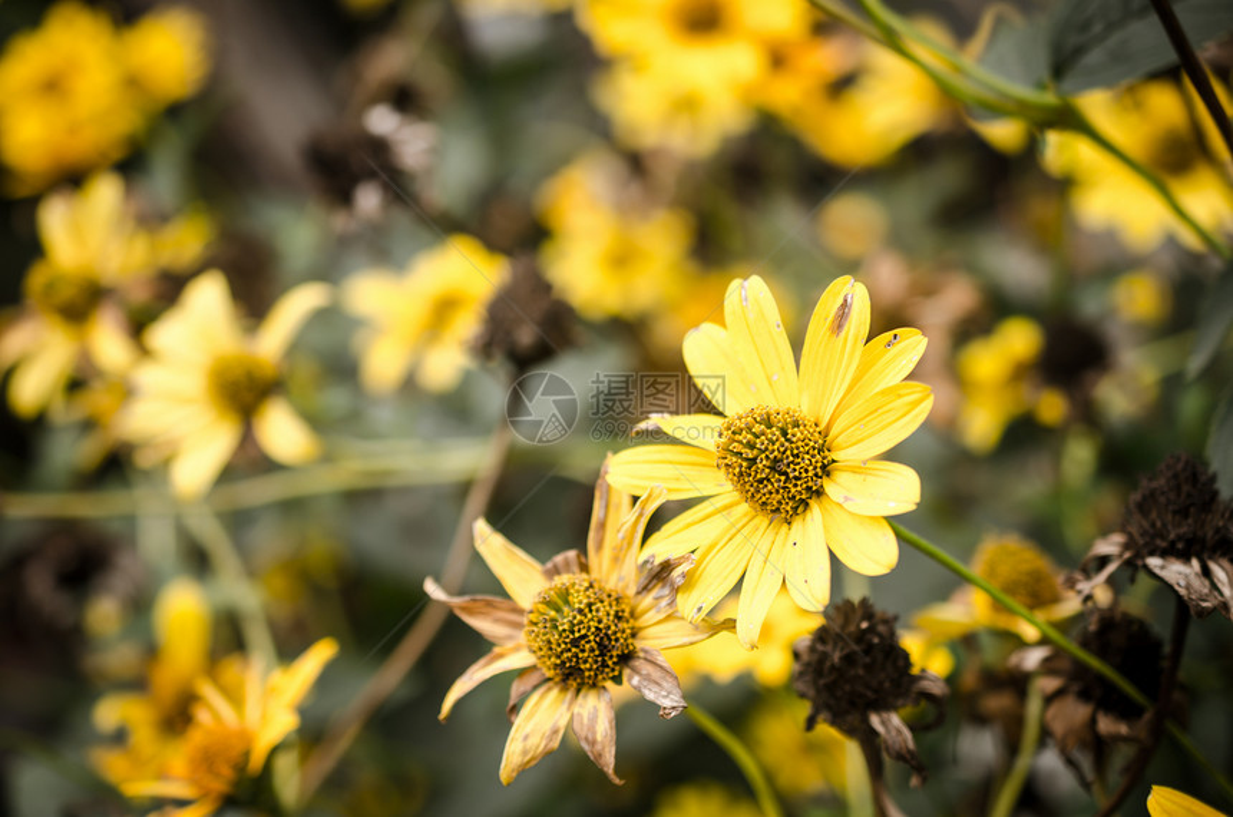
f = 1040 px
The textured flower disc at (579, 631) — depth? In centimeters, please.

Estimated at 14.9 cm.

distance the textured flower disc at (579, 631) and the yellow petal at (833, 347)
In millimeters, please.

Best guess: 54 mm.

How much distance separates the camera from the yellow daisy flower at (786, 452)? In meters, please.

Close to 0.145 m.

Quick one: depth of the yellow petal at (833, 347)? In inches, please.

I'd estimate 5.7 in.

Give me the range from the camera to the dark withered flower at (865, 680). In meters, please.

The camera is 0.146 m from the dark withered flower at (865, 680).

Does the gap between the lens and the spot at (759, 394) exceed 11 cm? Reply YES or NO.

YES.

